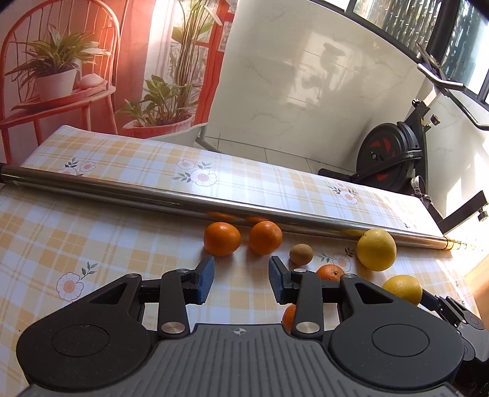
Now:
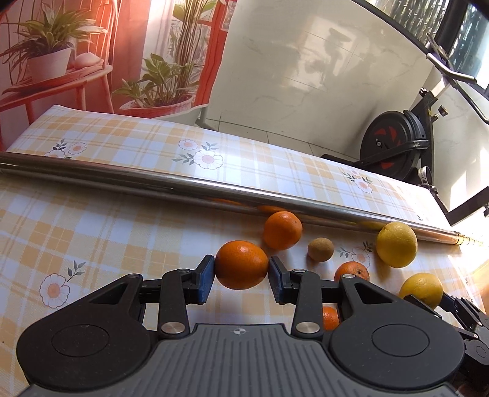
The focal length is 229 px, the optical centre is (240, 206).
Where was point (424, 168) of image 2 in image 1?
[416, 177]
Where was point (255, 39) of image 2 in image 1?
[251, 58]
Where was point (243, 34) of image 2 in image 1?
[239, 53]
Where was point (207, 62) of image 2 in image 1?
[206, 82]
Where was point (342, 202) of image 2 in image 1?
[326, 213]
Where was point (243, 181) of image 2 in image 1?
[233, 196]
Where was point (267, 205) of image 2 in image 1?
[254, 217]
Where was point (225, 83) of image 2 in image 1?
[223, 101]
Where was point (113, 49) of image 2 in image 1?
[116, 70]
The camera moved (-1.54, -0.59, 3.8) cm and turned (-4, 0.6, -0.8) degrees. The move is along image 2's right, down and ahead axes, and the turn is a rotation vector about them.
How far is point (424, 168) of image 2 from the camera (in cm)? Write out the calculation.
Same point in image 1: (416, 177)
Lens distortion: too large to triangulate
Depth ≈ 65.5 cm
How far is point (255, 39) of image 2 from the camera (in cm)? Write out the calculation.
Same point in image 1: (251, 58)
Lens distortion: too large to triangulate
Depth ≈ 93.8 cm
